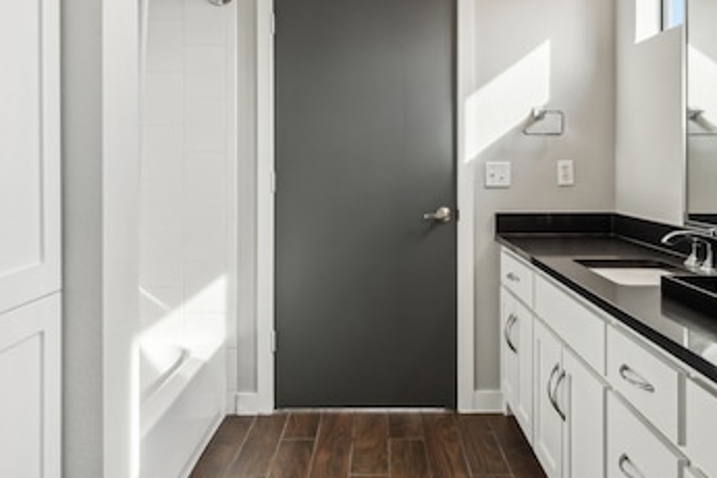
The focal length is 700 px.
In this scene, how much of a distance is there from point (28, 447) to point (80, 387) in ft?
0.49

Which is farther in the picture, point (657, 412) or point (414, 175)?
point (414, 175)

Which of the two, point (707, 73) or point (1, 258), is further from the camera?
point (707, 73)

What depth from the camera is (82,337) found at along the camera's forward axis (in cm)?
137

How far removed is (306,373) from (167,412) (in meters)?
1.11

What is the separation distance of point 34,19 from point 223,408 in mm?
2532

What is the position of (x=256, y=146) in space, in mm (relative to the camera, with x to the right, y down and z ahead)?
(-493, -454, 3393)

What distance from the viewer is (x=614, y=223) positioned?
340 centimetres

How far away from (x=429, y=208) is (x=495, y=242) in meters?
0.36

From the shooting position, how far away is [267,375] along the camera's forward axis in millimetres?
3490

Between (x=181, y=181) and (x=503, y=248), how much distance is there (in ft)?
4.86

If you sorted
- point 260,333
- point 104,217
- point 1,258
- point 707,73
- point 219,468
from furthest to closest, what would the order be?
point 260,333 → point 219,468 → point 707,73 → point 104,217 → point 1,258

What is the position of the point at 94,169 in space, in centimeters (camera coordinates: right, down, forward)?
(-50, -13, 133)

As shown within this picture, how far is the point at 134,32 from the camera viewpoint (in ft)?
4.76

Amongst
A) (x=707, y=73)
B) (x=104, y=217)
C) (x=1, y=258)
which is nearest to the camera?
(x=1, y=258)

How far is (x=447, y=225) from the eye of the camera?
3428 millimetres

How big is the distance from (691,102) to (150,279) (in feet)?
7.42

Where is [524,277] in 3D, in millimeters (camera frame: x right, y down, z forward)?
(670, 148, 2851)

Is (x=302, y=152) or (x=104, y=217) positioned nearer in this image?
(x=104, y=217)

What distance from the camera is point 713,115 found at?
7.78 feet

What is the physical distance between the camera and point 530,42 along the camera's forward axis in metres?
3.35

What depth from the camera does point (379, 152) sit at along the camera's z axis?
3386 mm

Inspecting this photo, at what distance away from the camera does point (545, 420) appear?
258 centimetres
